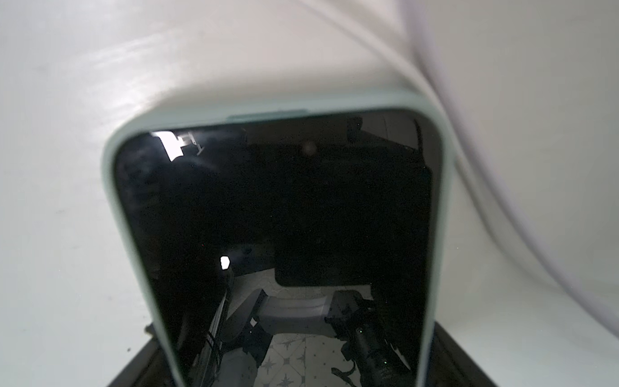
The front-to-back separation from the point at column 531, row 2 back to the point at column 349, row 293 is 1 in.
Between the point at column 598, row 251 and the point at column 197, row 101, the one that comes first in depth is the point at column 197, row 101.
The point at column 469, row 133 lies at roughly 3 in from the camera.
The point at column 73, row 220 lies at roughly 3 in from the camera.
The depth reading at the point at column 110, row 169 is 3 in.
